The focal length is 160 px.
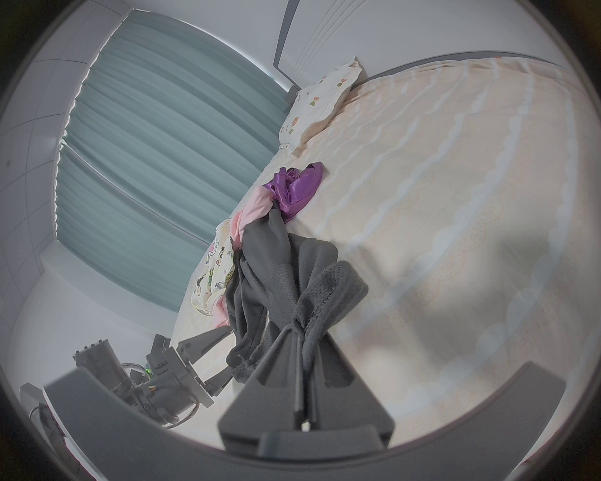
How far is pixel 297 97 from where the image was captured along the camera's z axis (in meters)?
0.843

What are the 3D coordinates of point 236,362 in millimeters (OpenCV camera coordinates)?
(-84, 161, 175)

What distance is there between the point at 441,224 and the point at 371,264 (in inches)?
2.98

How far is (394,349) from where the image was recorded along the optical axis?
0.098 meters

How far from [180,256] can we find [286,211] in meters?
2.018

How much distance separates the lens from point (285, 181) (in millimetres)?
347

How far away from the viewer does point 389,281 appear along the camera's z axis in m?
0.131

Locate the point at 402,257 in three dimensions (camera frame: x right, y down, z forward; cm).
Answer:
(9.3, 1.5, 13.1)

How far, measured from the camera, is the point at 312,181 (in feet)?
1.018

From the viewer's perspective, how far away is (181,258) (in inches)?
68.78

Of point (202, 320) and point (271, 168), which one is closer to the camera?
point (202, 320)

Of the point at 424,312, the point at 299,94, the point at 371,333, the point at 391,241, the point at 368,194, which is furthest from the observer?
the point at 299,94

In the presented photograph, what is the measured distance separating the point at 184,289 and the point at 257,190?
2470 millimetres

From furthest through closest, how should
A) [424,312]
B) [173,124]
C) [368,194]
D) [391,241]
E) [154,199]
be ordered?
1. [154,199]
2. [173,124]
3. [368,194]
4. [391,241]
5. [424,312]

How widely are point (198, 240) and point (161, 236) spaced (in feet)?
1.528

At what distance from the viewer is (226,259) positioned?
342 mm

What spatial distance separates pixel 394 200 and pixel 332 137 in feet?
1.147

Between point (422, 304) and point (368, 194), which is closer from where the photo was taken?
point (422, 304)

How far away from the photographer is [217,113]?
3.576ft

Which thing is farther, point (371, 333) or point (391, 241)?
point (391, 241)

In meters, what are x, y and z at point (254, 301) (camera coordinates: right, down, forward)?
(-0.071, 0.094, 0.236)

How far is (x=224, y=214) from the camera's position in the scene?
1.606 m

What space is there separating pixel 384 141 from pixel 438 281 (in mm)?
246
